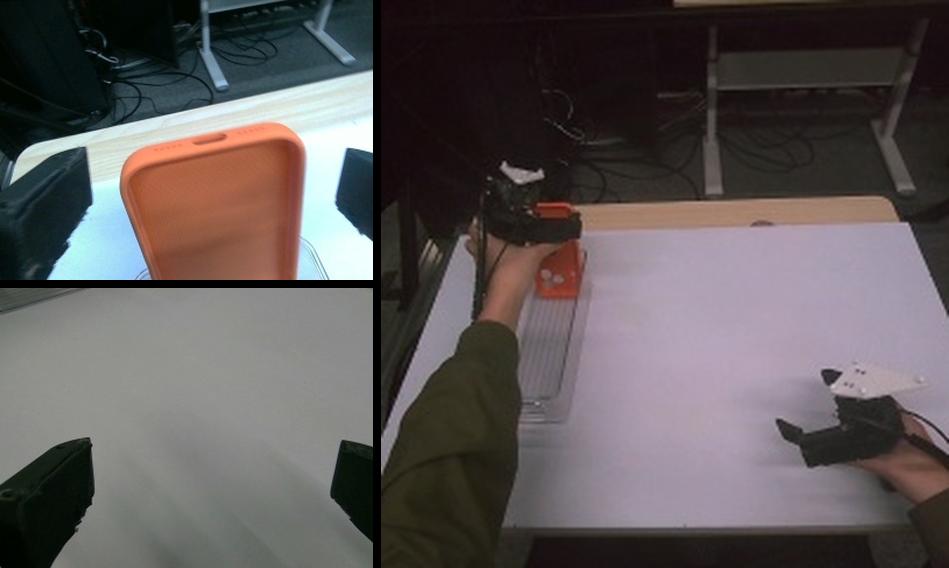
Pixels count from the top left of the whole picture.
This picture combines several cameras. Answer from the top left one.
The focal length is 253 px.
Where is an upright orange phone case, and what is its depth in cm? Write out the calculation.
Pixel: (218, 204)
Edge pixels: (124, 201), (302, 201)
Span in pixels = 302 - 124 = 178 px
True span ≈ 7.7 cm
Distance = focal length * true span / span in pixels = 253 * 7.7 / 178 = 10.9 cm
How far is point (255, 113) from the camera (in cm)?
33.3
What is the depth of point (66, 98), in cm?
122.1
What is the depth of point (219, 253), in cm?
12.7
